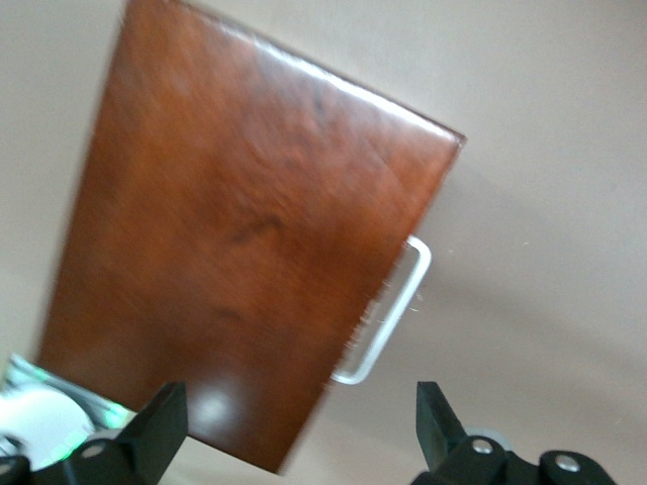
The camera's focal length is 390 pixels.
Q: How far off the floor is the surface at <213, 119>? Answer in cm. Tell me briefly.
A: Measured up from the floor, the surface at <213, 119> is at 20.9 cm.
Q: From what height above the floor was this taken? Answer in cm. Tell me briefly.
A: The lens's height over the floor is 50.2 cm.
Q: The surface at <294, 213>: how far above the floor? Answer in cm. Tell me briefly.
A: Relative to the floor, the height of the surface at <294, 213> is 20.9 cm.
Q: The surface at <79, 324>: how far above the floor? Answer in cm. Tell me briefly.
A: The surface at <79, 324> is 21.0 cm above the floor.
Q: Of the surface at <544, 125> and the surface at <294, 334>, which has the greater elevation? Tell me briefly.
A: The one that's higher is the surface at <294, 334>.
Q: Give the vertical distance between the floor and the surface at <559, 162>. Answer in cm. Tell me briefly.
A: The surface at <559, 162> is 0.0 cm above the floor.
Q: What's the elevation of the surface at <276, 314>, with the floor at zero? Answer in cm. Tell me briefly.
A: Measured up from the floor, the surface at <276, 314> is at 20.9 cm.
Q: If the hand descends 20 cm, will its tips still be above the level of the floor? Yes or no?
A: Yes.
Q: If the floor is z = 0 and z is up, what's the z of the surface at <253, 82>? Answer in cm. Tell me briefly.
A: Measured up from the floor, the surface at <253, 82> is at 20.9 cm.
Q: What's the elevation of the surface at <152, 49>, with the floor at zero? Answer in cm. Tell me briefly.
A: Measured up from the floor, the surface at <152, 49> is at 20.9 cm.
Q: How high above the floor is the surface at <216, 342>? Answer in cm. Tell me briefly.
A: The surface at <216, 342> is 20.9 cm above the floor.
